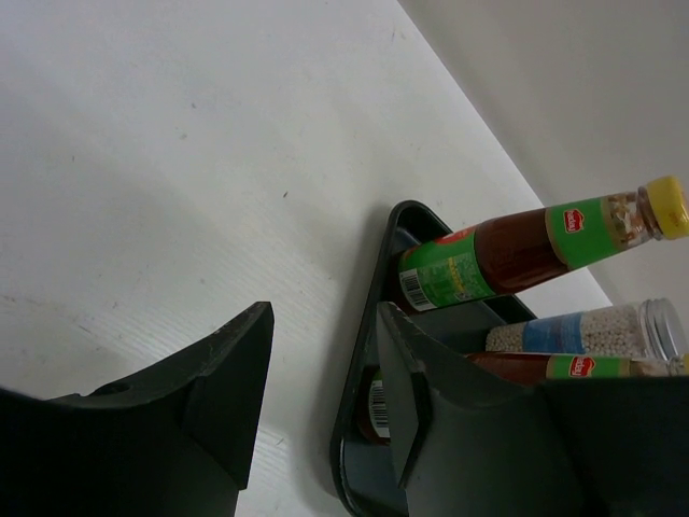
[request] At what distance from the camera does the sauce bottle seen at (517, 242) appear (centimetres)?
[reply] 25.7
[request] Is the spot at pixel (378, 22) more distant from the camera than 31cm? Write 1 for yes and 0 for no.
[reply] 1
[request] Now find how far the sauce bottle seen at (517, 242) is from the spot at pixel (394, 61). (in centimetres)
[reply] 27.6
